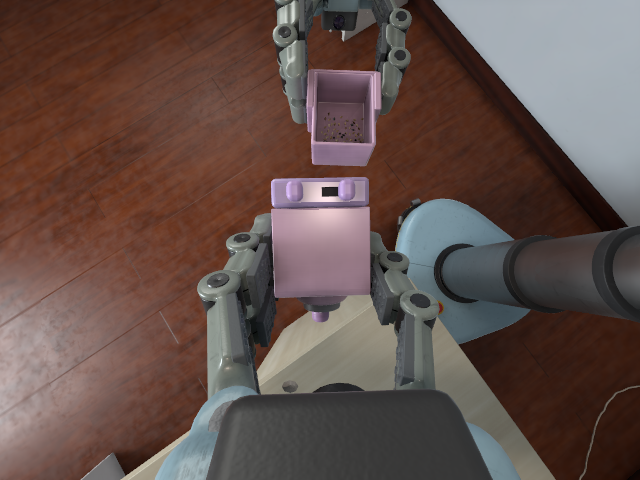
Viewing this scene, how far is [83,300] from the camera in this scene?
1061mm

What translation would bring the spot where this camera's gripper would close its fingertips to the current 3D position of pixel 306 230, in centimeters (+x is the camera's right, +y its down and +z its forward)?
(-0.6, -1.2, -3.2)

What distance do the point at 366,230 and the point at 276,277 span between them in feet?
0.157

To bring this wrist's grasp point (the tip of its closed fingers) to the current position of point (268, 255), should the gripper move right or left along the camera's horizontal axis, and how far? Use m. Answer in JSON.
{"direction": "left", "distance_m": 0.024}

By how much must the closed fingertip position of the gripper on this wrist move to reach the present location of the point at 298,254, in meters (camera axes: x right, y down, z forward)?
(-0.010, 0.000, -0.031)

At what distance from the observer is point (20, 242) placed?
1.095 metres

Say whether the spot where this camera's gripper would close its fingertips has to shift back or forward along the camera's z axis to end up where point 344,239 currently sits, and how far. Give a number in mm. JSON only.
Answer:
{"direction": "back", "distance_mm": 31}

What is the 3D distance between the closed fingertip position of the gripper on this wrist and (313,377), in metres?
0.229

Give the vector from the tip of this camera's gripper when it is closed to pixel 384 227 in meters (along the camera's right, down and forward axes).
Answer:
(0.291, -0.064, 0.955)

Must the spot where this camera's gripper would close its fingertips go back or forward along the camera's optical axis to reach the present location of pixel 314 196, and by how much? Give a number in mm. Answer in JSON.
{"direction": "back", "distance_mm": 33}

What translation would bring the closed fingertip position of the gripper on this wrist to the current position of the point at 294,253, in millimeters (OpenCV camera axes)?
(-12, -1, -31)

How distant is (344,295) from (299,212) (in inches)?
1.79

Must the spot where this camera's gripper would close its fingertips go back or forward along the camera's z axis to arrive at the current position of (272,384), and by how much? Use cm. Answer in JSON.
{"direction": "forward", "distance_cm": 15.9}

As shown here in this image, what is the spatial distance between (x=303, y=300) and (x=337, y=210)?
0.049m

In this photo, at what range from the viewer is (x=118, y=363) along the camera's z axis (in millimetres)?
1028

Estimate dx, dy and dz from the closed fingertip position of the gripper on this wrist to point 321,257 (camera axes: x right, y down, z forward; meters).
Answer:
(0.001, 0.001, -0.031)

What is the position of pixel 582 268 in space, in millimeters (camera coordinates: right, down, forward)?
(410, 45, 381)

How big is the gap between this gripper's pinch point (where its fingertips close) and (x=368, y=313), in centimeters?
20.1

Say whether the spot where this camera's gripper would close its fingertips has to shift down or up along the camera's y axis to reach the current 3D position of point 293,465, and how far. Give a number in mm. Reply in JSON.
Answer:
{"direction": "down", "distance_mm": 17}

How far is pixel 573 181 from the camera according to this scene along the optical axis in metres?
1.077
